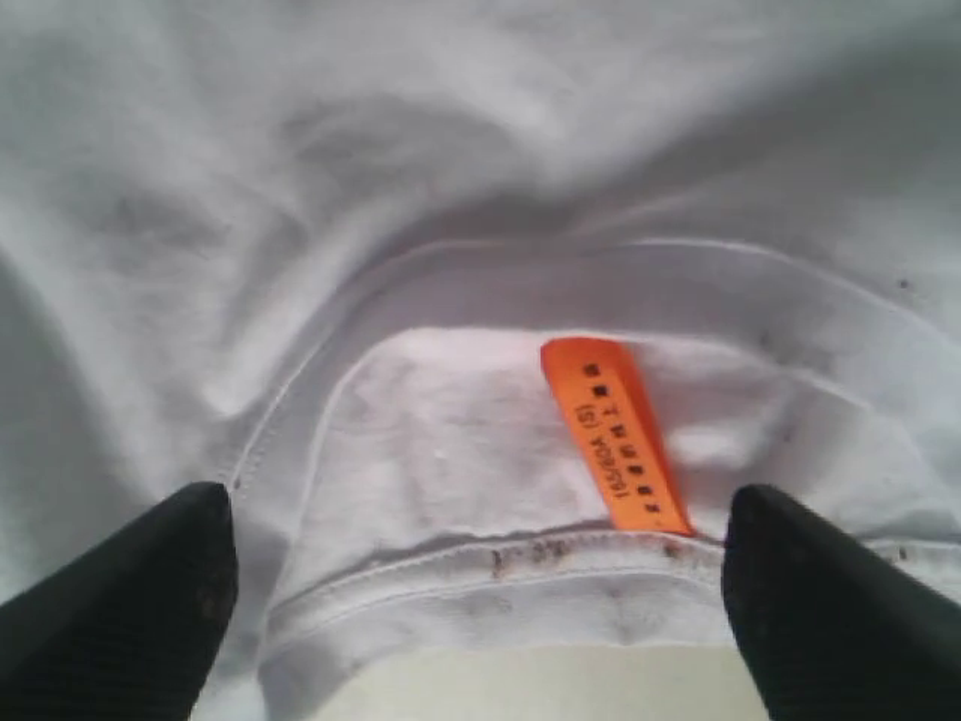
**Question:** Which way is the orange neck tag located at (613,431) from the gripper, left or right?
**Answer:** Right.

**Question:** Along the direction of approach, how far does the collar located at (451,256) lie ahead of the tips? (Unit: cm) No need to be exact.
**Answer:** ~4 cm.

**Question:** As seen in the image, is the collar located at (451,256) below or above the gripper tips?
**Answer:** Above.

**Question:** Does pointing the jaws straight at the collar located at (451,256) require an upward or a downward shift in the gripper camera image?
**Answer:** Up.

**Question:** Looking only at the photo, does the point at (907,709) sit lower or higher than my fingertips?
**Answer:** Lower.

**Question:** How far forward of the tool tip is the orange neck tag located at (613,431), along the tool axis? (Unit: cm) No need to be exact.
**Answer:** ~3 cm.

